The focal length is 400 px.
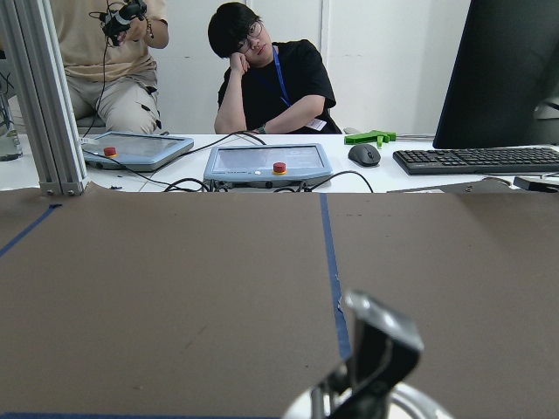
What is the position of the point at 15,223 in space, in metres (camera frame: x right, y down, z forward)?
(-0.365, 0.021, 0.554)

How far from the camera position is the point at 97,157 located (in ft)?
3.31

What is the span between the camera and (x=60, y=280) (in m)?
0.44

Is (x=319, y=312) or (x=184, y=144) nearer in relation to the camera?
(x=319, y=312)

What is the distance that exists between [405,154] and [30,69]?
0.84 metres

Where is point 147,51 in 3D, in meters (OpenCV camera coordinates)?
(-0.541, -0.635, 1.638)

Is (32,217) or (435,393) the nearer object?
(435,393)

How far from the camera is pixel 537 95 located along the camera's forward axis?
0.70m

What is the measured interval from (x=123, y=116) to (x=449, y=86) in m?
1.07

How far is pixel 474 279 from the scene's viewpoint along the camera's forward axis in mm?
436

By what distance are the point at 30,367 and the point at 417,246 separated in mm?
418

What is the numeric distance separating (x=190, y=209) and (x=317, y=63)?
1.19 m

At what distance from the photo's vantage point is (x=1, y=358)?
34.0 centimetres

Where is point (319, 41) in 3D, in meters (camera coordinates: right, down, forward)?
(0.221, -0.954, 2.309)

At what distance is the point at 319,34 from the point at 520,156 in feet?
5.16

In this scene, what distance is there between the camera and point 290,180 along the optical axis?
89.4cm

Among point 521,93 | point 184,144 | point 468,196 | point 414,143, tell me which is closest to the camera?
point 468,196

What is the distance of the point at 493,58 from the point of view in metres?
0.65

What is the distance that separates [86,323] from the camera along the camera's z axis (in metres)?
0.38

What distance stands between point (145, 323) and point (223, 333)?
7.6 centimetres

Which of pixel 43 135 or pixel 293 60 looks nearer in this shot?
pixel 43 135

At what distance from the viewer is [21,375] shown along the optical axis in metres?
0.32

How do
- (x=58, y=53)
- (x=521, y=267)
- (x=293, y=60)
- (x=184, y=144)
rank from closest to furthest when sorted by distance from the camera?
(x=521, y=267) < (x=58, y=53) < (x=184, y=144) < (x=293, y=60)
